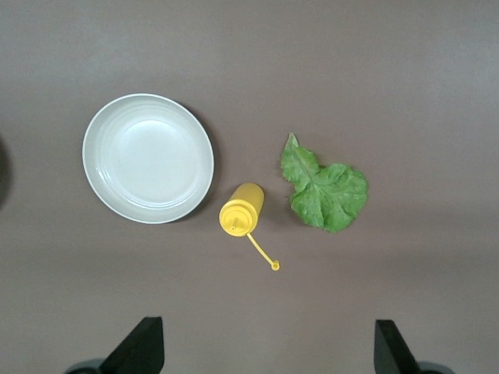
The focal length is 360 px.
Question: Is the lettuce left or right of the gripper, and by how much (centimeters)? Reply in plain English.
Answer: 6.5 cm right to line up with the lettuce.

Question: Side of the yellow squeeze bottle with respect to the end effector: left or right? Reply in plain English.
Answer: Going by the photo, left.

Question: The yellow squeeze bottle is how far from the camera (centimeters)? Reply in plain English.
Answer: The depth is 43.6 cm.

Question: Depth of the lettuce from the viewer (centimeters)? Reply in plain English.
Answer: The lettuce sits about 57.4 cm away.

